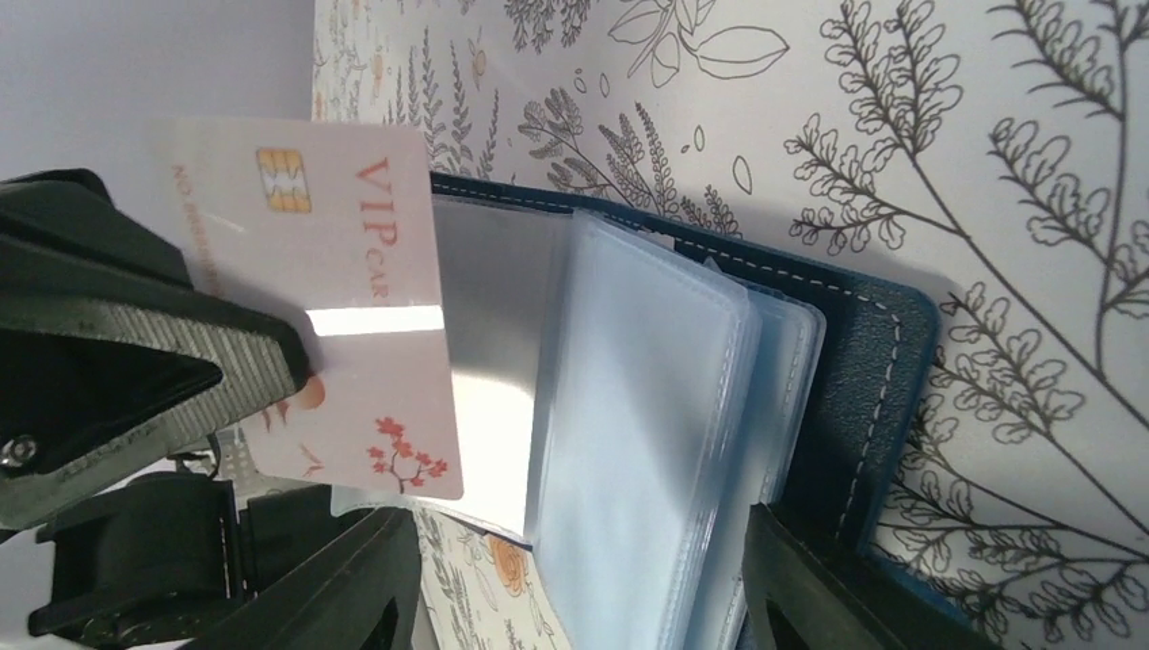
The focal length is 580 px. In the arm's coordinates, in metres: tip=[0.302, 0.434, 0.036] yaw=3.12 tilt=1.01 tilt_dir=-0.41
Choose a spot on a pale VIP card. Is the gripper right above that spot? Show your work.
Pale VIP card: pixel (301, 195)
Going straight down, the gripper lands at: (663, 513)
Error right in the picture: about -0.042 m
Error up in the picture: about 0.058 m
Picture right, in the arm's axes = (cos(yaw), sin(yaw)) = (cos(3.12), sin(3.12)) = (-1.000, 0.022)
Picture up, in the arm's axes = (-sin(yaw), cos(yaw)) = (-0.022, -1.000)
Move = error right * picture right + error up * picture up = -0.042 * (-1.000, 0.022) + 0.058 * (-0.022, -1.000) = (0.041, -0.059) m
Goal = tip + move = (0.302, 0.434) + (0.041, -0.059) = (0.343, 0.375) m
Distance to move = sqrt(0.041^2 + (-0.059)^2) = 0.072 m
Lined up (within 0.02 m)? 0.072 >= 0.02, so no
